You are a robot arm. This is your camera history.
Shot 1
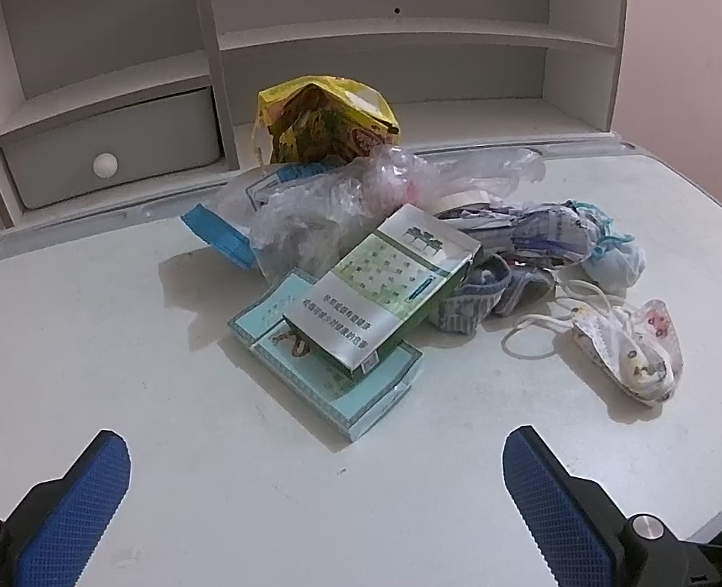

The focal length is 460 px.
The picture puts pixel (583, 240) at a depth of 26.1 cm.
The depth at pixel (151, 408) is 23.3 cm.
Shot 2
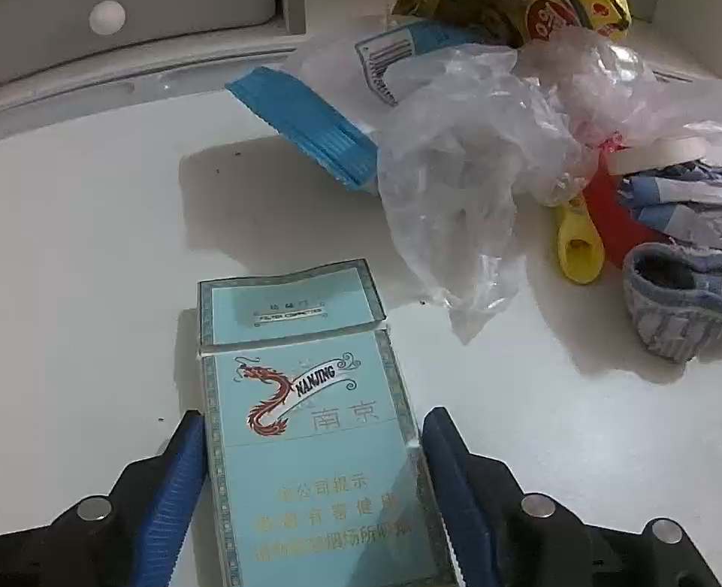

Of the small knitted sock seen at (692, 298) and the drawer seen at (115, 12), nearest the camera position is the small knitted sock.
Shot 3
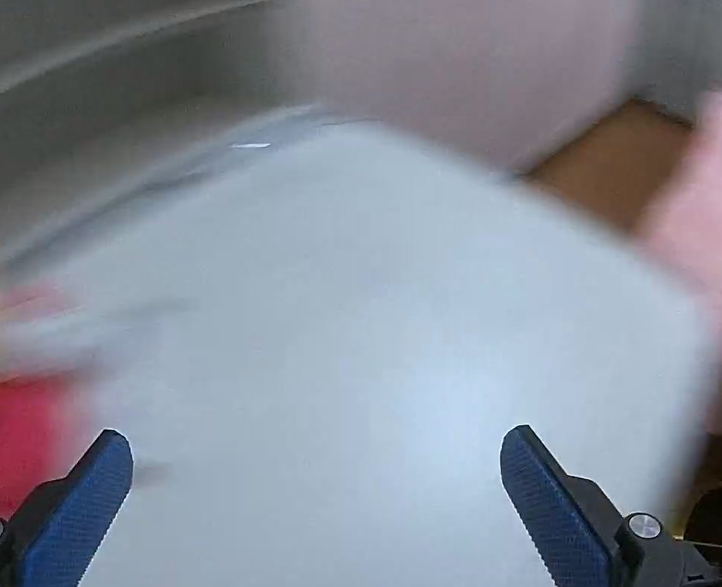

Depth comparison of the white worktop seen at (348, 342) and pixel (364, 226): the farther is pixel (364, 226).
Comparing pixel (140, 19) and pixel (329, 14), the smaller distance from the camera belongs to pixel (140, 19).
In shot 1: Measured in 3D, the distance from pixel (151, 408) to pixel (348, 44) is 36.6 cm.
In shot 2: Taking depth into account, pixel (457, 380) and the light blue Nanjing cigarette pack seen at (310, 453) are 5.7 cm apart.
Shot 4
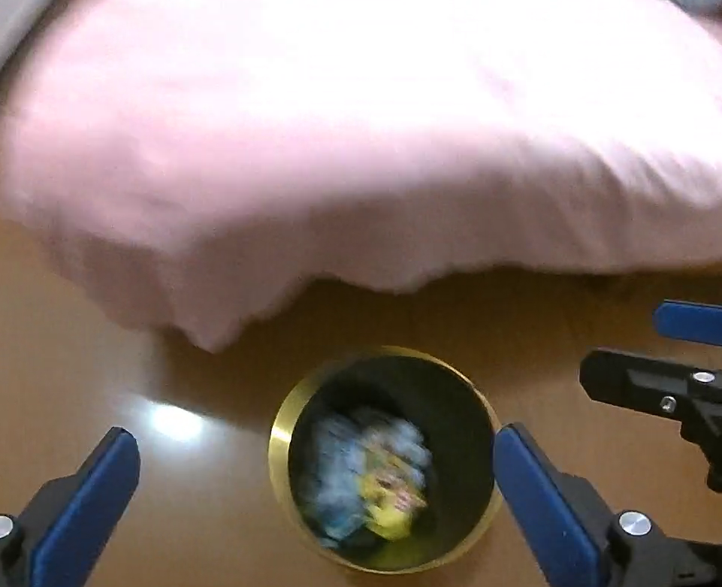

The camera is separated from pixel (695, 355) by 89.7 cm.
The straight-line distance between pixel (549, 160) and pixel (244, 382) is 54.2 cm.
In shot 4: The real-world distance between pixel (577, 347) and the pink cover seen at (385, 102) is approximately 64.8 cm.
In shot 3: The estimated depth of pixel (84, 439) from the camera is 19.5 cm.
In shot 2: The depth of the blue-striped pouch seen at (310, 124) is 14.6 cm.
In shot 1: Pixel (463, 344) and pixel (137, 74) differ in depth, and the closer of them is pixel (463, 344).
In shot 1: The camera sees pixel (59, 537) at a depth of 6.3 cm.
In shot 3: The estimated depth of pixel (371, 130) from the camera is 41.6 cm.
